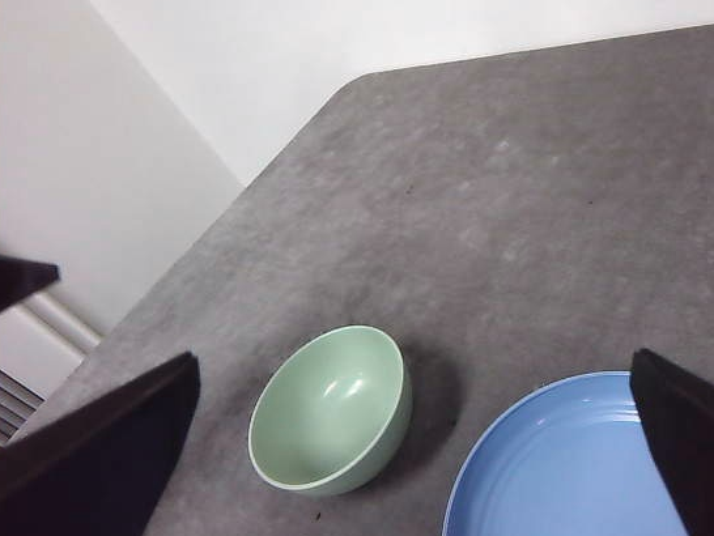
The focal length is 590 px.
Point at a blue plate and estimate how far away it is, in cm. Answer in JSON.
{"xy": [562, 471], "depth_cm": 38.5}
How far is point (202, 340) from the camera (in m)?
0.690
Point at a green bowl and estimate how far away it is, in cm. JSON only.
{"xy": [330, 420], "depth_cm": 50.9}
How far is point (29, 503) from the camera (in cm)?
7.6
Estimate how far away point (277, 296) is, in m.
0.687
